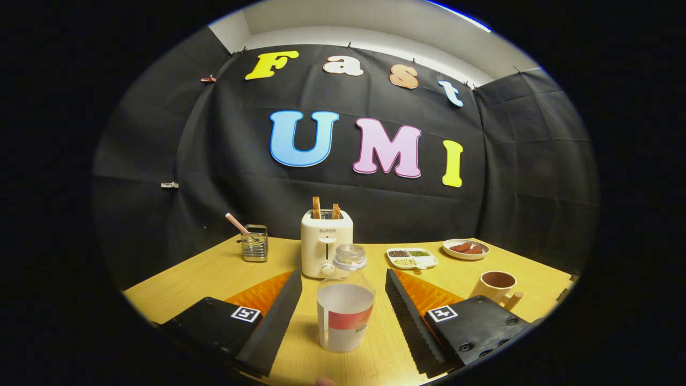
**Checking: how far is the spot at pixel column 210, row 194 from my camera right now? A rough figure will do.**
0.60 metres

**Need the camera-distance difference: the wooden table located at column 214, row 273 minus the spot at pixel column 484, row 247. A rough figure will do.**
-0.23 metres

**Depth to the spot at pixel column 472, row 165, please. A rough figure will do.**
0.89 metres

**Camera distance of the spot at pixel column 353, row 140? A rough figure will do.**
0.73 metres

